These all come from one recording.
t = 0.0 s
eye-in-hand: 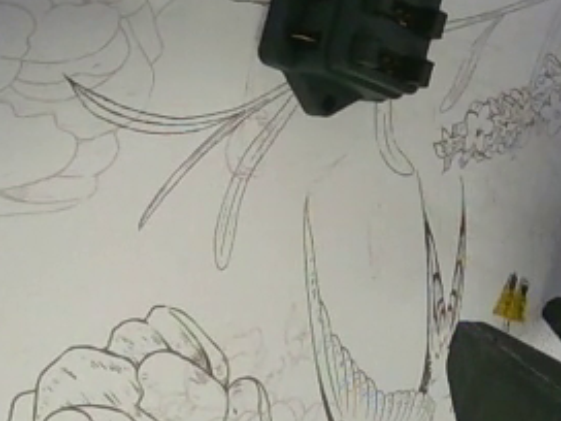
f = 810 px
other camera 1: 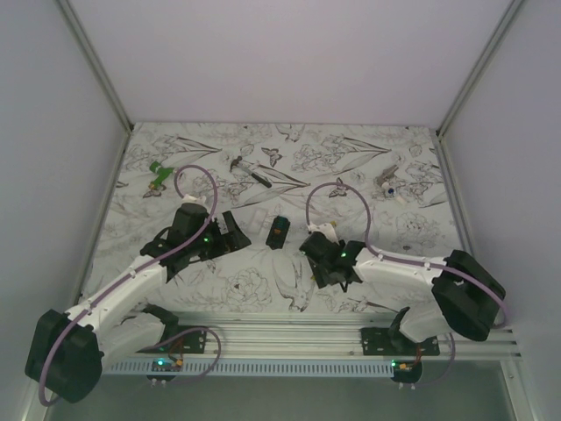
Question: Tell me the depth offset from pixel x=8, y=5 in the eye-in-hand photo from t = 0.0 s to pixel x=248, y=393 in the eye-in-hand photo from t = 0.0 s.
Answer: 76 mm

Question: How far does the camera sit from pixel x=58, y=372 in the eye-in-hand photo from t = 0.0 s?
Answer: 225 mm

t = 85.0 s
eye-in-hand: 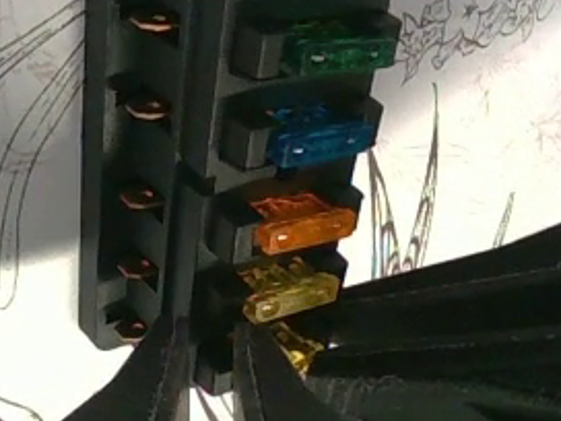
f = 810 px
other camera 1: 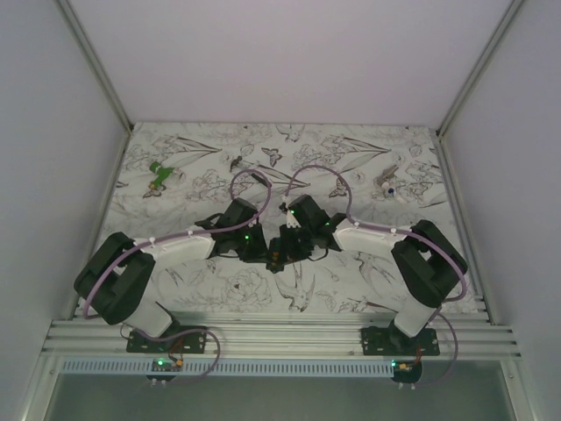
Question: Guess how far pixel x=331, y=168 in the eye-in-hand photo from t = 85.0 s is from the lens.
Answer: 147 mm

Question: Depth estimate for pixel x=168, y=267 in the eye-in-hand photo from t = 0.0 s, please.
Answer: 242 mm

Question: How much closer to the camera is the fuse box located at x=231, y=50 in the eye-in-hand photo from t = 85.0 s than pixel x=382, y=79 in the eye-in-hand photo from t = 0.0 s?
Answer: 121 mm

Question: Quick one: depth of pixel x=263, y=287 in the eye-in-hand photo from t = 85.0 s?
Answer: 147 mm

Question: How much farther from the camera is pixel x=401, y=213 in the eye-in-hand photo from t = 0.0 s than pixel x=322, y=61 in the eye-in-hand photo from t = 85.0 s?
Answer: 177 mm

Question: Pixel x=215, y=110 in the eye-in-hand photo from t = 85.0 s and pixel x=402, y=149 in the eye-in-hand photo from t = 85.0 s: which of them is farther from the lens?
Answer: pixel x=402, y=149 in the eye-in-hand photo from t = 85.0 s

